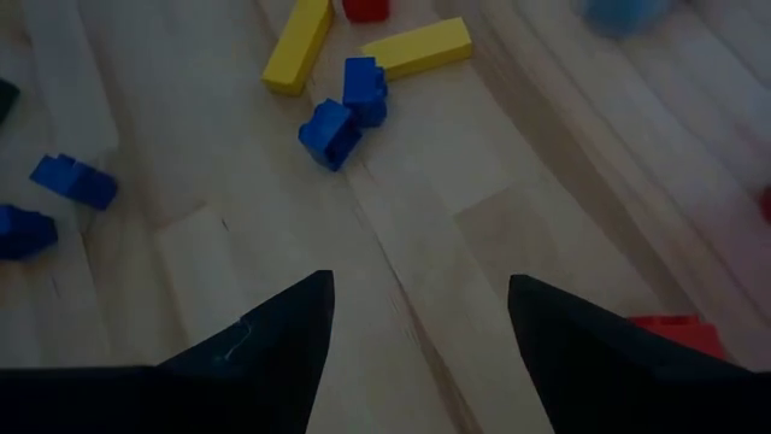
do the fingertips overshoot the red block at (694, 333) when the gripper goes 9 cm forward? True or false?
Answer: True
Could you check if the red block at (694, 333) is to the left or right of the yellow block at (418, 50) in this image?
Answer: Right
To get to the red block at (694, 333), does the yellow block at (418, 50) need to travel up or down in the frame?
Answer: Down
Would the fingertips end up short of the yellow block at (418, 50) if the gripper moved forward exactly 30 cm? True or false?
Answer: False
